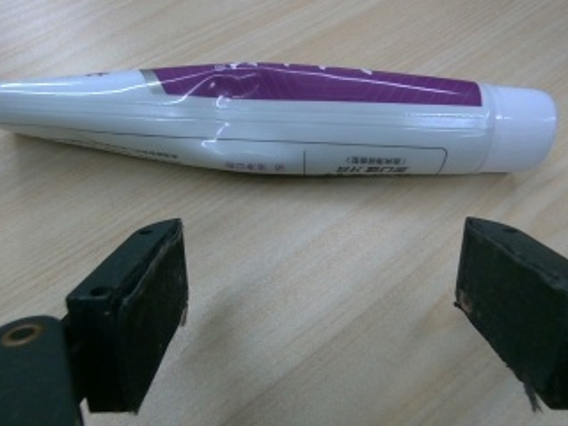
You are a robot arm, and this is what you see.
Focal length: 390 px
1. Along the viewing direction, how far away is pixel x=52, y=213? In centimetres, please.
About 14 centimetres
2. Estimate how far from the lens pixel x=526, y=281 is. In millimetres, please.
About 69 millimetres
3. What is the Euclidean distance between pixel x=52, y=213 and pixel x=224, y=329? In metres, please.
About 0.08 metres
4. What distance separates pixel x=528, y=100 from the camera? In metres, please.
About 0.12 metres
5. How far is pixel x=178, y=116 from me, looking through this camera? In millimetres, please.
About 124 millimetres
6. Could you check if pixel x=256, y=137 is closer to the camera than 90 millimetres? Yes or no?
No
